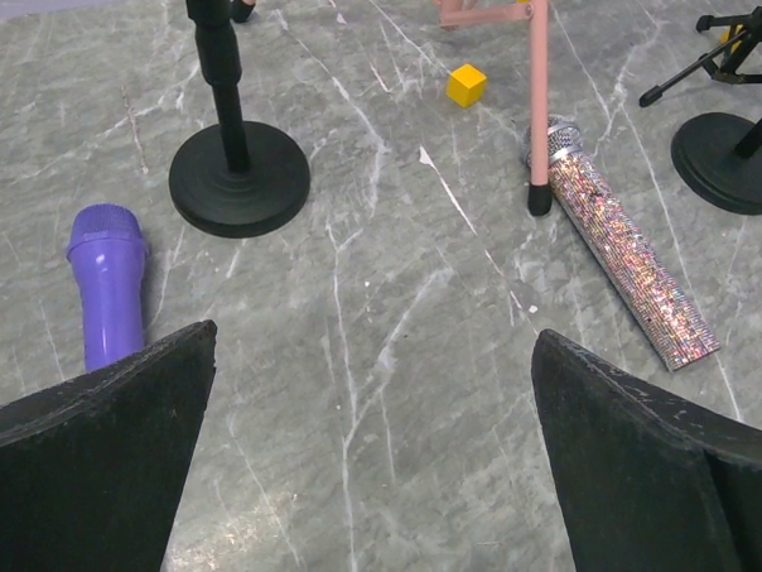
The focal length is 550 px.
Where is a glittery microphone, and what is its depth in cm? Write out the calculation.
Pixel: (669, 318)
Endpoints: (547, 134), (696, 359)
Size in the image = sqrt((696 - 547)^2 + (359 - 134)^2) = 270 px
True size ≈ 20.5 cm
Distance from the camera = focal length * true size / size in the image = 550 * 20.5 / 270 = 41.8 cm
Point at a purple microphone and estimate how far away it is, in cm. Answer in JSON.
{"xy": [107, 246], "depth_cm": 35.3}
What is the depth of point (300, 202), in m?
0.43
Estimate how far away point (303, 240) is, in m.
0.42
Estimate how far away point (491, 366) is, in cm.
39.0
